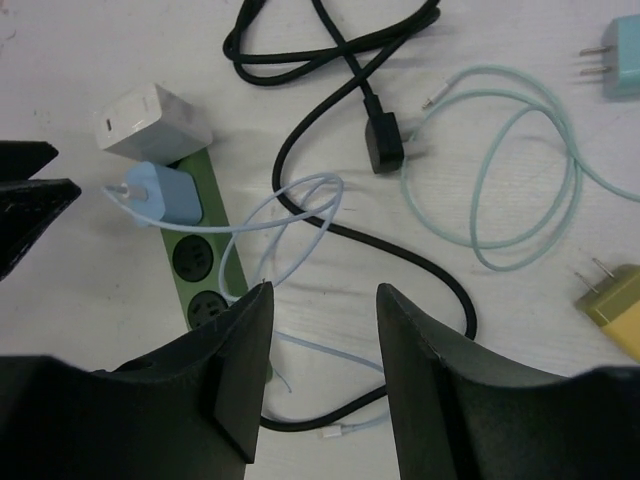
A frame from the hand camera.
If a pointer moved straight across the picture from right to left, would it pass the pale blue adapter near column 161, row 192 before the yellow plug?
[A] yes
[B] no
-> B
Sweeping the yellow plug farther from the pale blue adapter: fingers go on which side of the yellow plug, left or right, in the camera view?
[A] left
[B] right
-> A
